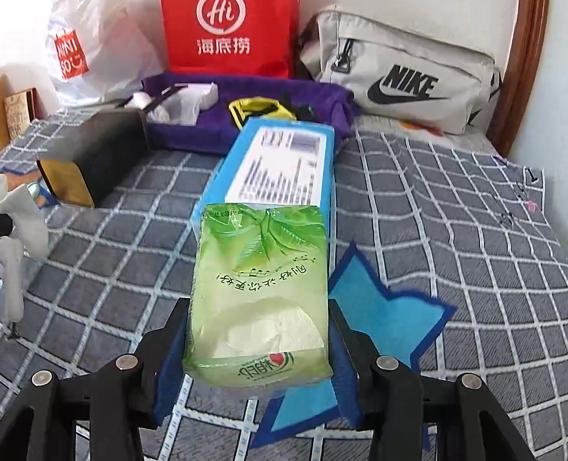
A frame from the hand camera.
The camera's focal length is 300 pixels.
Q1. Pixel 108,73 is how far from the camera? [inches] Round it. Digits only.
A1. 16

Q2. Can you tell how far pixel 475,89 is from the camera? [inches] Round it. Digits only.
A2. 16

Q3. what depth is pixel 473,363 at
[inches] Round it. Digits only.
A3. 7

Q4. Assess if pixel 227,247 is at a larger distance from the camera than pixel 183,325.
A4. Yes

